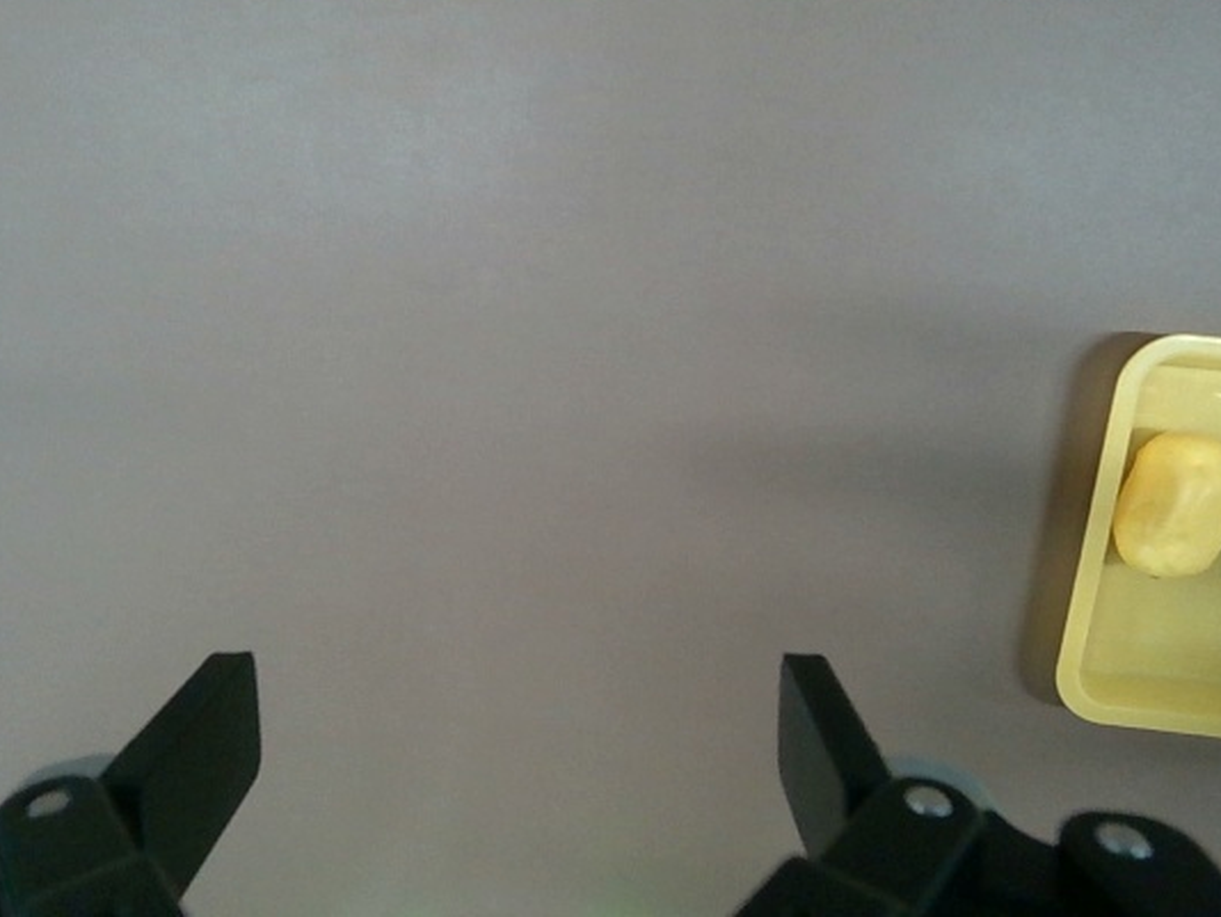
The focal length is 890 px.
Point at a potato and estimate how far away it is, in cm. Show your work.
Position in the image: (1178, 504)
Edge pixels: (1151, 575), (1208, 437)
Size in pixels = √((1208 − 1151)² + (575 − 437)²) = 149 px
Real size ≈ 8.9 cm
Depth = focal length × real size / size in pixels = 890 × 8.9 / 149 = 53.2 cm
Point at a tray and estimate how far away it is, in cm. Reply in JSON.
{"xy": [1094, 600], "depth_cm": 56.1}
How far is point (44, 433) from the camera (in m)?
0.62
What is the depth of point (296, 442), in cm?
60.4
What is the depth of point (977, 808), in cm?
10.4
